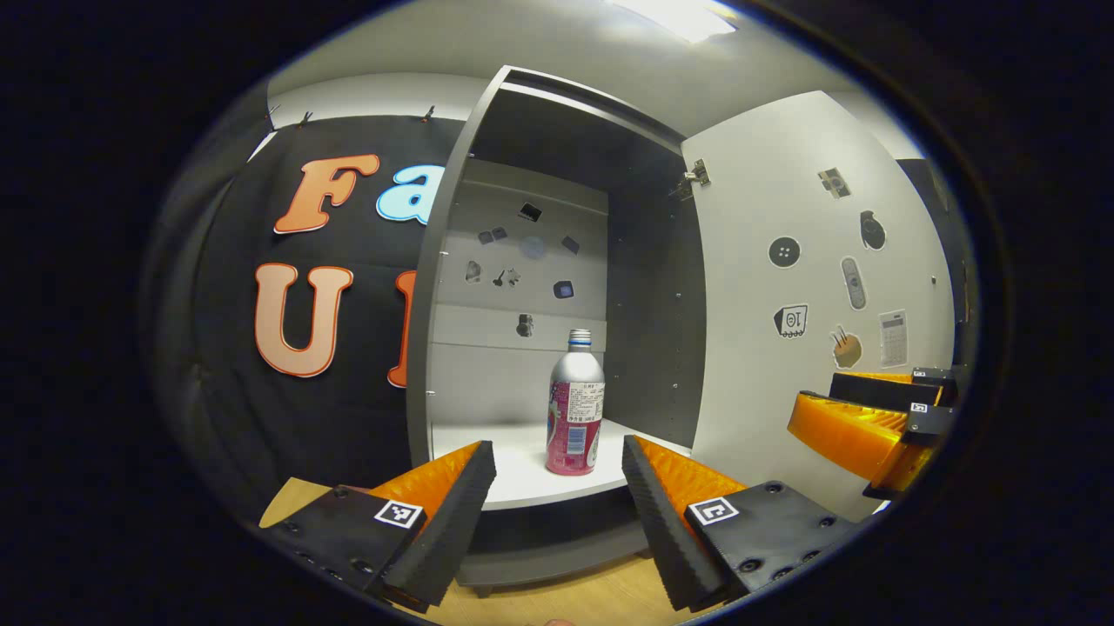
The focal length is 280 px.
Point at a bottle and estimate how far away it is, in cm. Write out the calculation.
Position in the image: (574, 418)
Endpoints: (549, 400), (602, 404)
Apparent size = sqrt((602 - 549)^2 + (404 - 400)^2) = 53 px
Actual size: about 6.0 cm
Distance from the camera = focal length * actual size / apparent size = 280 * 6.0 / 53 = 31.7 cm
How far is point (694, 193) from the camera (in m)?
0.375
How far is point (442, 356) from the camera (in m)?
0.453
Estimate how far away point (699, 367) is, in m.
0.354
